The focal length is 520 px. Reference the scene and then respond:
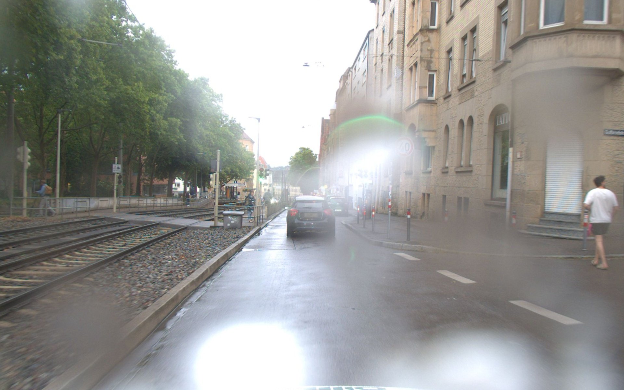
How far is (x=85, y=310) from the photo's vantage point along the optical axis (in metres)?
7.01

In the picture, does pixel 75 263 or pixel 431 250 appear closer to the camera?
pixel 75 263

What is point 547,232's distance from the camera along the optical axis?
1485cm

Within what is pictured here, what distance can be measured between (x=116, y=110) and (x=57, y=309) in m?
38.8

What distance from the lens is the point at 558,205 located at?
15270 mm

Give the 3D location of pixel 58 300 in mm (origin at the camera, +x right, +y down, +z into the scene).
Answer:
(-3928, 1567, 7952)

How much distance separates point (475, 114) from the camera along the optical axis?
67.1 feet

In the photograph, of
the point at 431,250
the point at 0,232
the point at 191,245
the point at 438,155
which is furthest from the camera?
the point at 438,155

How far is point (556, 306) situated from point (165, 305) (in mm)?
5221

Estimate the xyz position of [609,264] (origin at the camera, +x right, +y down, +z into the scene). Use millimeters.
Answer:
(5610, 1326, 10064)

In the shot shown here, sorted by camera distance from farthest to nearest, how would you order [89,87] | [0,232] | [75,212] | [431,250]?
[89,87] > [75,212] > [0,232] > [431,250]

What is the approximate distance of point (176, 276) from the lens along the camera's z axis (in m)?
9.34

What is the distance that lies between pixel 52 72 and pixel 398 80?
22617 millimetres

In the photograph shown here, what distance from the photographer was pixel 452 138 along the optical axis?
23.5 meters

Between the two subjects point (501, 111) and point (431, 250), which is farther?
point (501, 111)

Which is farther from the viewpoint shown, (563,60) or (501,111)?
(501,111)

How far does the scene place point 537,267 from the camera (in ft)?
35.7

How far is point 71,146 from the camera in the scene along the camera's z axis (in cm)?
6198

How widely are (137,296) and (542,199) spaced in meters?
12.1

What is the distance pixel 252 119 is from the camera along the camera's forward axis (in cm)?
2685

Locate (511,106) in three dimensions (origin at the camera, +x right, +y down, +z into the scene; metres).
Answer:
(6.30, -2.63, 17.00)

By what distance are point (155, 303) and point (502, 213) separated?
1337 cm

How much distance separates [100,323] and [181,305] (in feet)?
4.02
